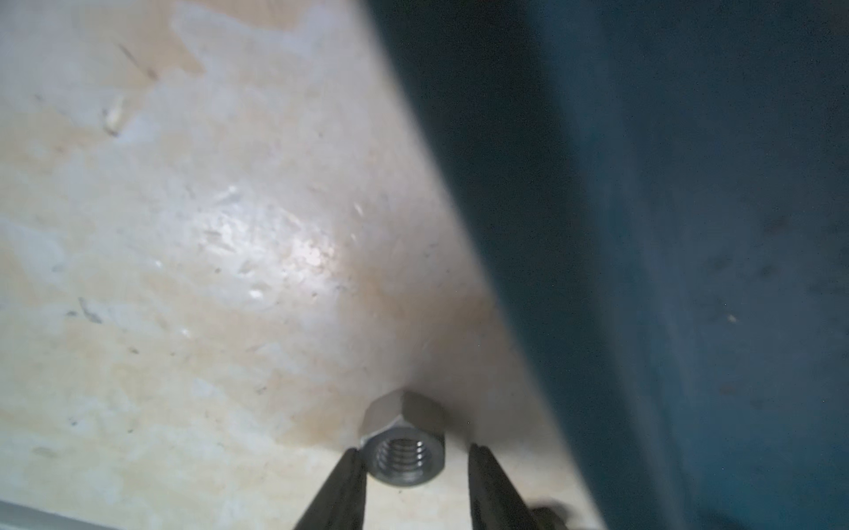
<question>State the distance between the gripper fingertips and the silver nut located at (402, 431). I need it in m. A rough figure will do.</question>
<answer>0.02</answer>
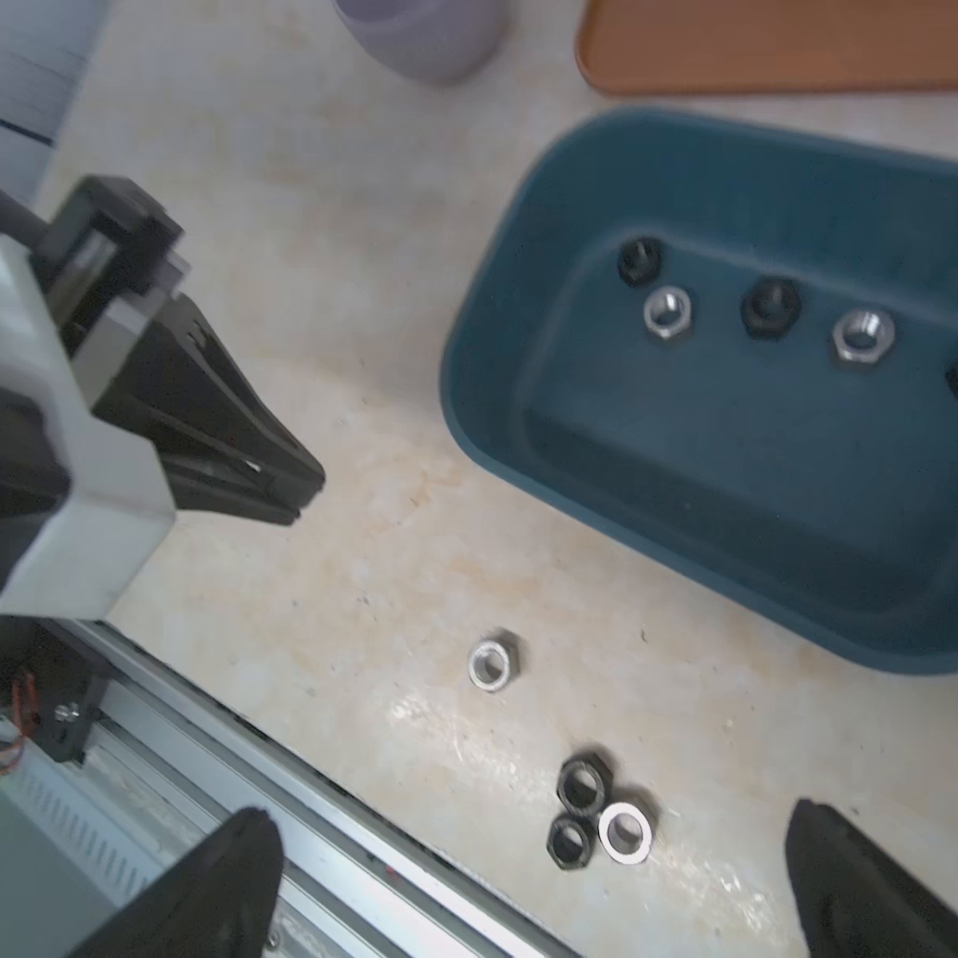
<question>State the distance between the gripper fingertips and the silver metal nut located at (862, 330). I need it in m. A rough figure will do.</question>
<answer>0.24</answer>
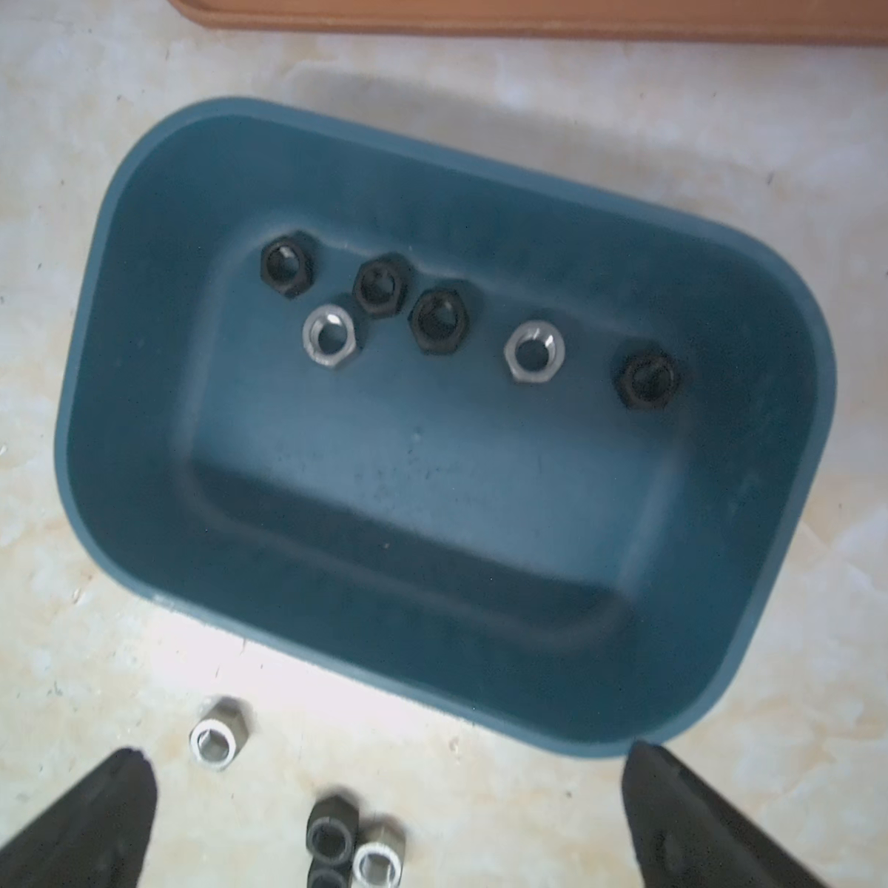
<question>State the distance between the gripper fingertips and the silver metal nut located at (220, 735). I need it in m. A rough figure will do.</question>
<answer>0.20</answer>
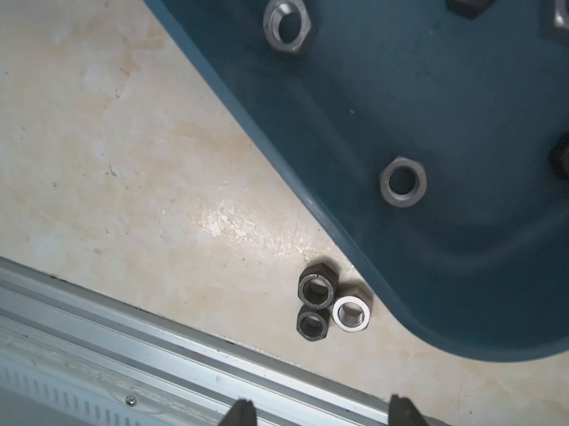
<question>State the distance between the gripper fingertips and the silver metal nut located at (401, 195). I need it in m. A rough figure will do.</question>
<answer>0.10</answer>
